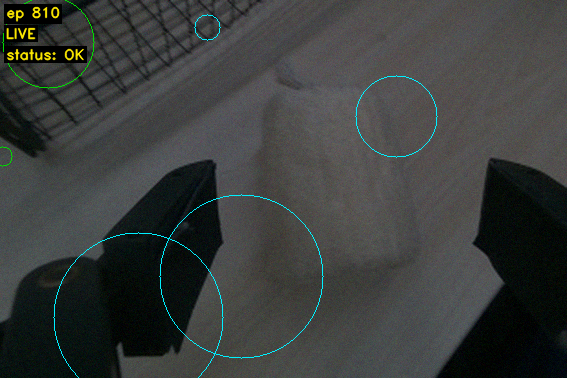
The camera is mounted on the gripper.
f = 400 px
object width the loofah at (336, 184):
6.0 cm.
